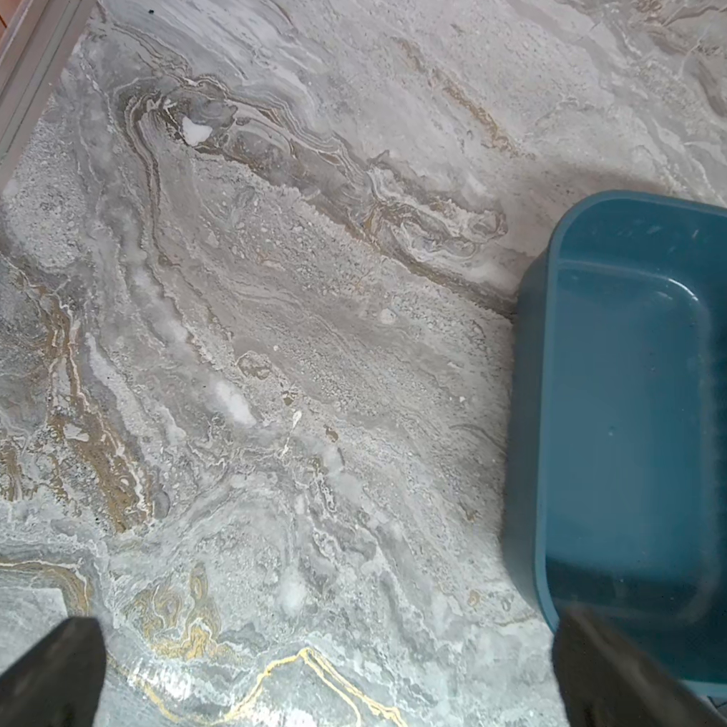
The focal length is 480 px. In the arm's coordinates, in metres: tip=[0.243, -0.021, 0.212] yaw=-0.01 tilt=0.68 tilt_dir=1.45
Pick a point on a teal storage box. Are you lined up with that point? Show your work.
Teal storage box: at (672, 503)
Spot straight below the gripper: (298, 520)
Offset right in the image: about 0.239 m
Offset up in the image: about 0.007 m
Image right, in the arm's axes = (cos(yaw), sin(yaw)) = (cos(-0.01), sin(-0.01)) = (1.000, -0.010)
Image up, in the arm's axes = (-sin(yaw), cos(yaw)) = (0.010, 1.000)
Move = offset right * image right + offset up * image up = 0.239 * (1.000, -0.010) + 0.007 * (0.010, 1.000) = (0.239, 0.005) m
Goal = tip + move = (0.243, -0.021) + (0.239, 0.005) = (0.482, -0.016) m
Length of the move = sqrt(0.239^2 + 0.005^2) = 0.239 m
Lined up (within 0.02 m)? 0.239 >= 0.02, so no
